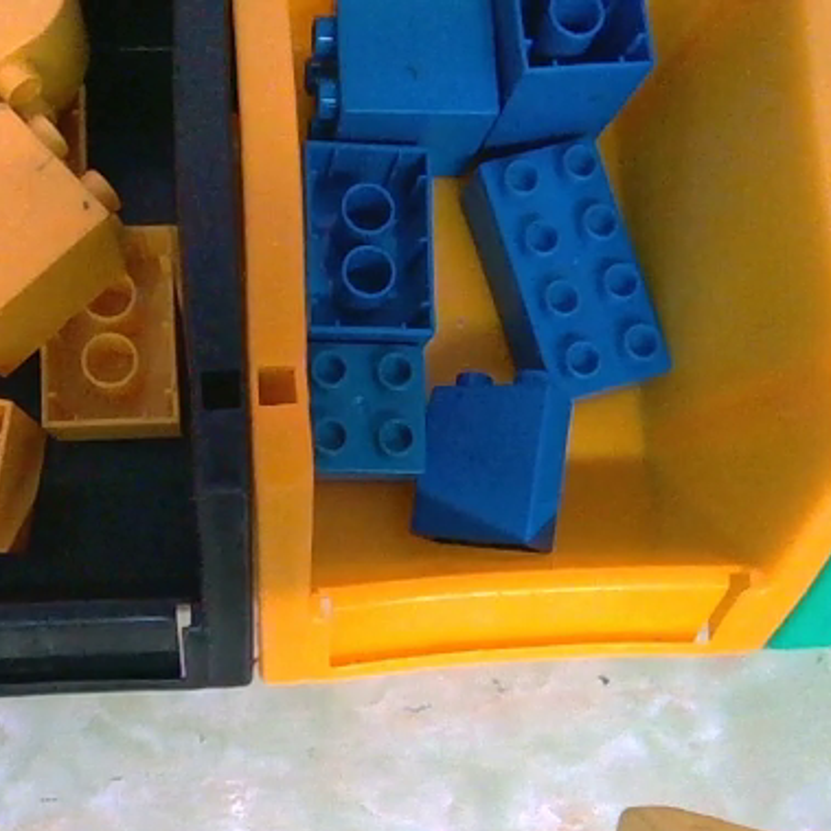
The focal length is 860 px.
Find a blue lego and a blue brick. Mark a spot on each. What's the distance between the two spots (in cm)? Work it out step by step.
Blue lego: pixel (496, 437), depth ~ 20.4 cm
Blue brick: pixel (544, 220), depth ~ 21.2 cm
Gap across the image ~ 5.6 cm
Depth gap = 21.2 - 20.4 = 0.8 cm
Total distance = sqrt(gap across the image**2 + depth gap**2) = sqrt(5.6**2 + 0.8**2) = 5.7 cm
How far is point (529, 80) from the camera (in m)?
0.20
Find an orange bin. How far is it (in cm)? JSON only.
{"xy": [720, 476], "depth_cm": 20.2}
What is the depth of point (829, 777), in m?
0.24
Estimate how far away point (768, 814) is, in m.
0.23
